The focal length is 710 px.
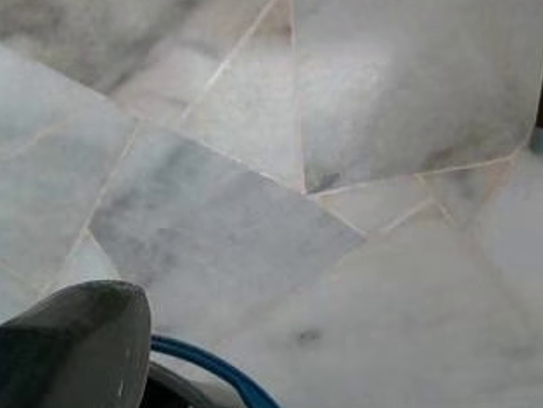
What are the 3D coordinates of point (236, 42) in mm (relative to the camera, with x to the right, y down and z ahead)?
(-38, -182, 810)

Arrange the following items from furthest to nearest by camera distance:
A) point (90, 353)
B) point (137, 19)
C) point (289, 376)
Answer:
point (137, 19) > point (289, 376) > point (90, 353)

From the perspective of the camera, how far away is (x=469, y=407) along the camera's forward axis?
653mm

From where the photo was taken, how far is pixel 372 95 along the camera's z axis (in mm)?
751

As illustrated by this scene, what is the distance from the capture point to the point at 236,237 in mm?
754

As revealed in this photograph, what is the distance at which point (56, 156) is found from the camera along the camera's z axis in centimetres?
83.7

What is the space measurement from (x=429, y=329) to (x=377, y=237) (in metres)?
0.107

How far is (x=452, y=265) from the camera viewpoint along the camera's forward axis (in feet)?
2.252

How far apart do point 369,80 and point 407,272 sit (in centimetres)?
21.2

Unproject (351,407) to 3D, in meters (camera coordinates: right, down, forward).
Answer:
(0.081, 0.203, 0.682)

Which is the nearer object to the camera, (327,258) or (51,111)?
(327,258)

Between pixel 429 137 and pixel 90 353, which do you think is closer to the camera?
pixel 90 353

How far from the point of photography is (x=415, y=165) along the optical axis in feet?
2.361

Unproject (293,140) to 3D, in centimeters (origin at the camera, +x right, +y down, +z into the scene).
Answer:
(2.5, -6.7, 76.3)

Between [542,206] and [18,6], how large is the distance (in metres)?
0.663

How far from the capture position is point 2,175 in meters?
0.852

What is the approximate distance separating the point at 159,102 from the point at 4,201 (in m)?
0.219

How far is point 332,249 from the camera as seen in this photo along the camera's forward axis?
2.371 feet

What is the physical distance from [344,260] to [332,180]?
0.086 metres

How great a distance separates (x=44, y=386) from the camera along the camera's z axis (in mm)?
67

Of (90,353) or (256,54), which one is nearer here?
(90,353)

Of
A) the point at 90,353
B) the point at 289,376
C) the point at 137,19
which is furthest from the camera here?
the point at 137,19

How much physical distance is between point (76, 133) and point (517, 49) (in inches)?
19.70
